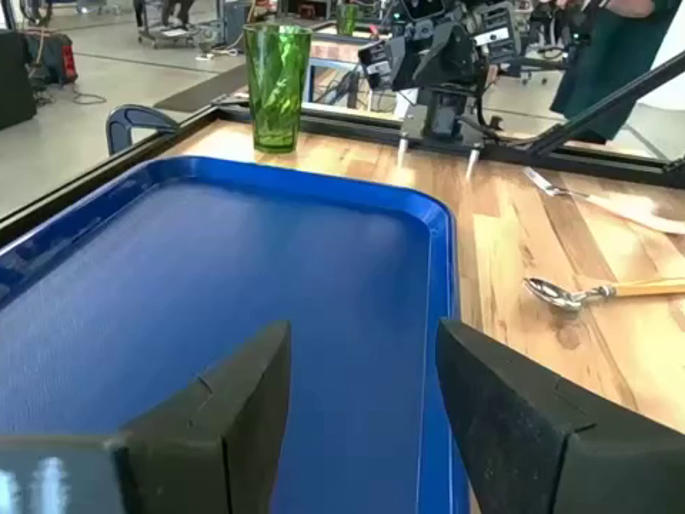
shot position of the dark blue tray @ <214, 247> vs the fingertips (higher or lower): higher
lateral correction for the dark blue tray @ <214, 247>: left
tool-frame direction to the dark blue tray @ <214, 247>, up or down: down
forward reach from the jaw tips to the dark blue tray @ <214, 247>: 31.3 centimetres
